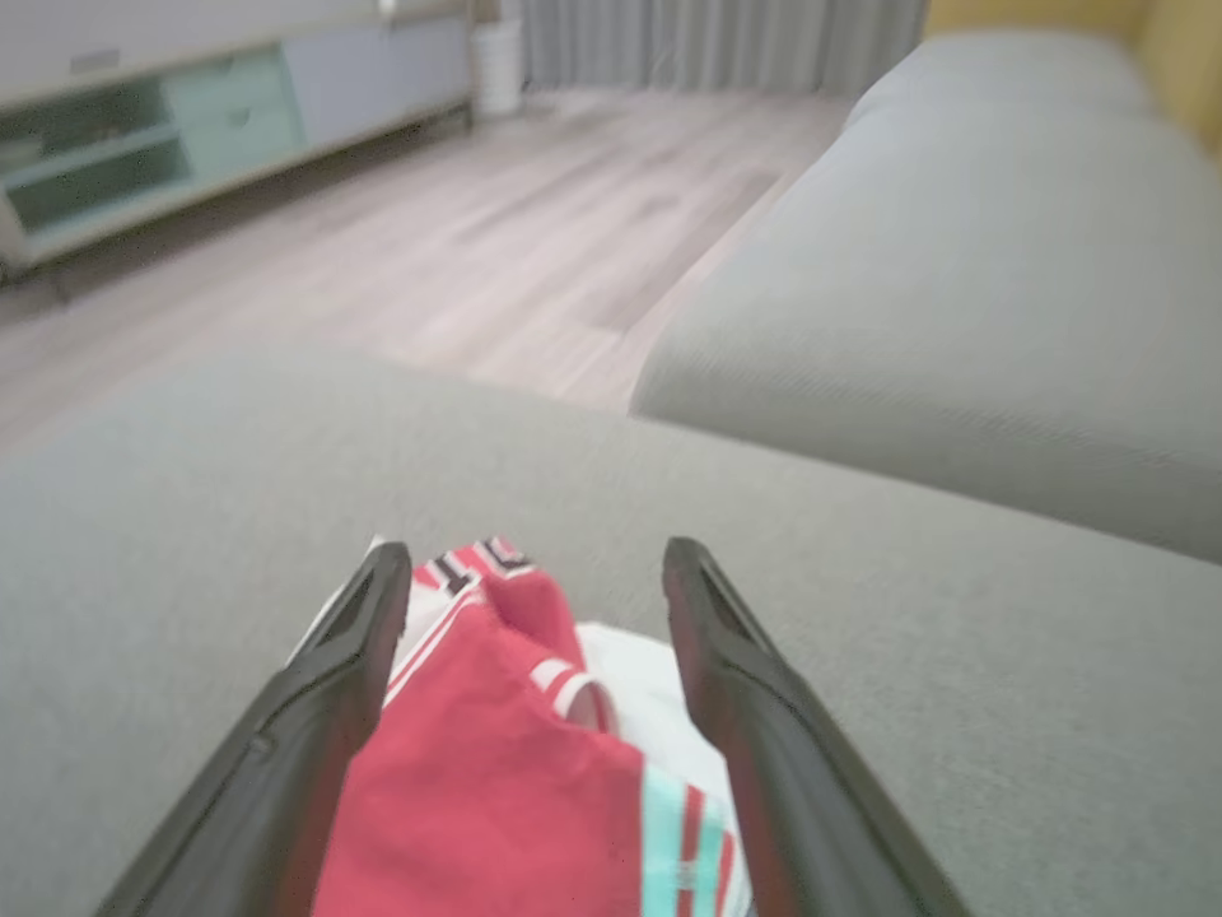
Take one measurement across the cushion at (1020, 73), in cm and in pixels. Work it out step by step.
True span ~ 57.1 cm
Opposite edges: (882, 77), (1139, 70)
Span in the image = sqrt((1139 - 882)**2 + (77 - 70)**2) = 257 px
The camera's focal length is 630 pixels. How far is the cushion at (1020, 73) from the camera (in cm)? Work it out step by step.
Distance from the camera = focal length * true span / span in the image = 630 * 57.1 / 257 = 140.0 cm
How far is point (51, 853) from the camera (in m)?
0.24
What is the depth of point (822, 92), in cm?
295.6
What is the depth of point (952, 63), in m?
1.45
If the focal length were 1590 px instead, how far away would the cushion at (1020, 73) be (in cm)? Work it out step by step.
Distance from the camera = focal length * true span / span in the image = 1590 * 57.1 / 257 = 353.3 cm
